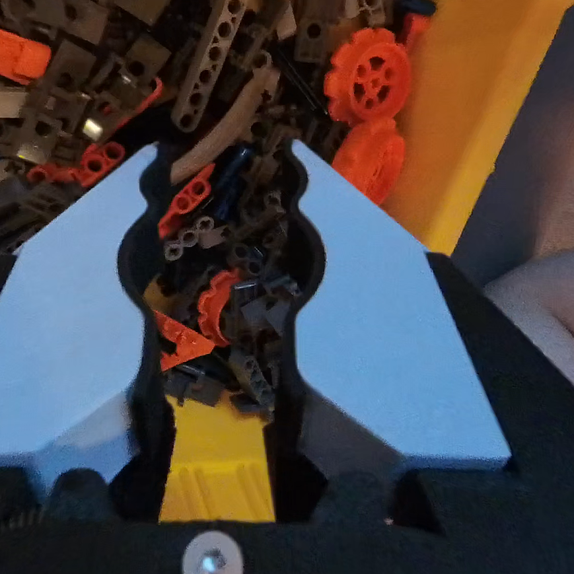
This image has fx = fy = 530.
Input: Along the viewing direction, how far away is the surface at (38, 215)?
A: 166 mm B: 481 mm C: 337 mm D: 237 mm
Output: A
Input: Please give distance of the surface at (84, 18) from the surface at (190, 290).
A: 52 mm B: 109 mm
Output: B
Input: Is the surface at (190, 290) in excess of 100 mm from the lens?
A: Yes B: No
Output: A
Input: depth from camera for the surface at (317, 488)
A: 206 mm B: 101 mm
Output: A
Input: Let me know the depth of the surface at (45, 347).
A: 76 mm B: 36 mm
Output: A
Input: Estimate the distance between the camera and the surface at (84, 18).
A: 139 mm B: 275 mm C: 545 mm
Output: A
